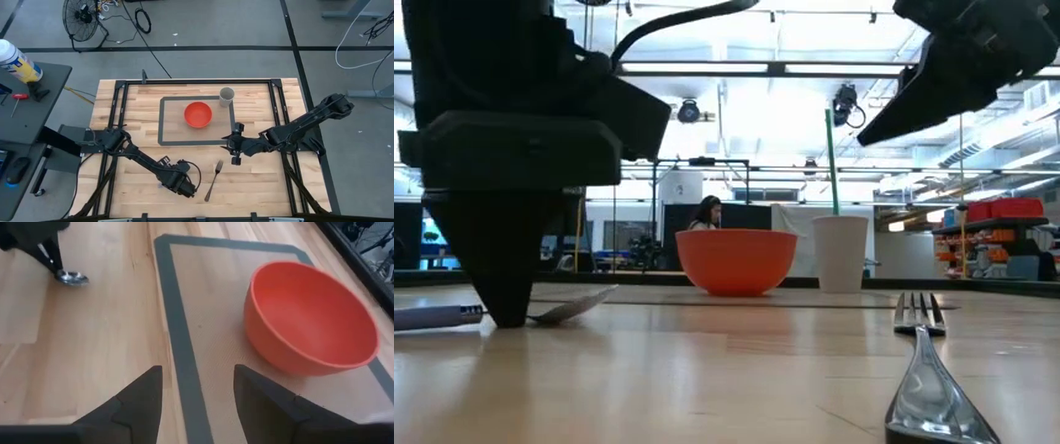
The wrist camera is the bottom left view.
### Edge to edge, how wide is the bowl at (310, 317)?
6 in

